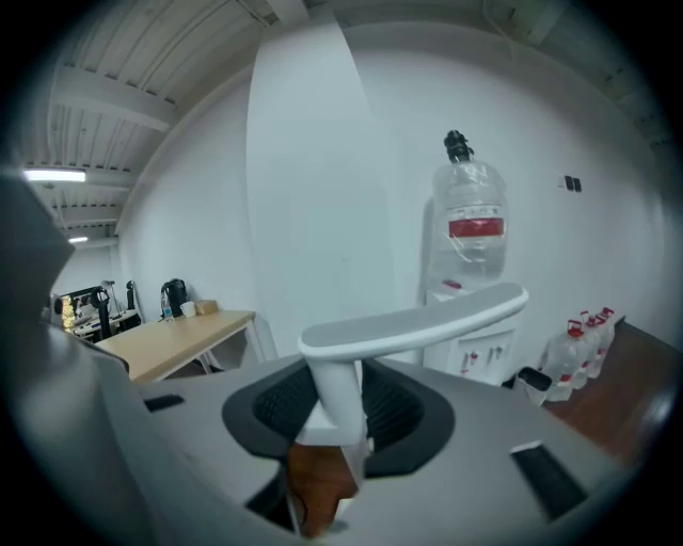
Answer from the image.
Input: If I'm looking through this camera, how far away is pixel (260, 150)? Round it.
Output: 21 inches
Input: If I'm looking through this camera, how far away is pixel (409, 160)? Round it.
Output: 25 inches
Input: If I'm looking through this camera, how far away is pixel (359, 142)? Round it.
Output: 18 inches
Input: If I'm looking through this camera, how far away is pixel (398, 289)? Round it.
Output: 30 inches
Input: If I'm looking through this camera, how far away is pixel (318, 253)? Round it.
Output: 22 inches
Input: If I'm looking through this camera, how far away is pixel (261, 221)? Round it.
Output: 23 inches
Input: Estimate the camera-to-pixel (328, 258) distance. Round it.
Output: 22 inches
